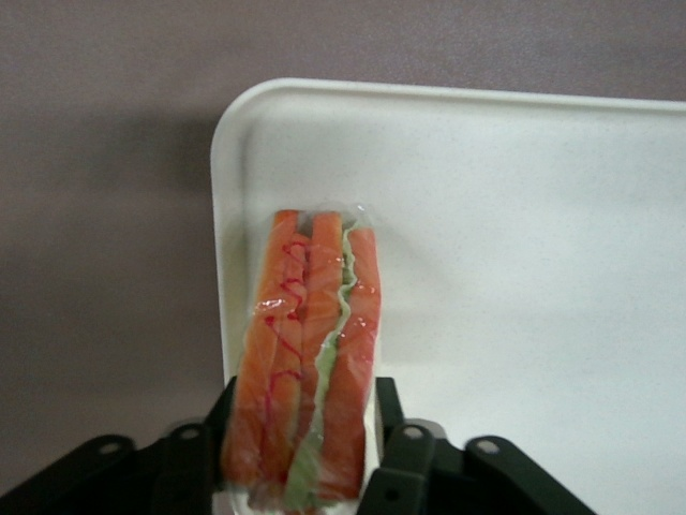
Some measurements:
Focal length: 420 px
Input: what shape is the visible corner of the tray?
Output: rounded
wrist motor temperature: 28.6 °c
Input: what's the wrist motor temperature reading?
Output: 28.6 °c
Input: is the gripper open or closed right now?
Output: partly open
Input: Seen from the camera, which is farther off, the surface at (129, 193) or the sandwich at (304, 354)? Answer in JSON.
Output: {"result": "surface at (129, 193)"}
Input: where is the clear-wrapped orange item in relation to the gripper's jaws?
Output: the wrapped orange item is between the two black gripper jaws.
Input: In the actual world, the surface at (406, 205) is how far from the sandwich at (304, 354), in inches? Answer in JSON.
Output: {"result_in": 3.5}
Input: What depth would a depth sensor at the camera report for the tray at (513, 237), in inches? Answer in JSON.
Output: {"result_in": 7.7}
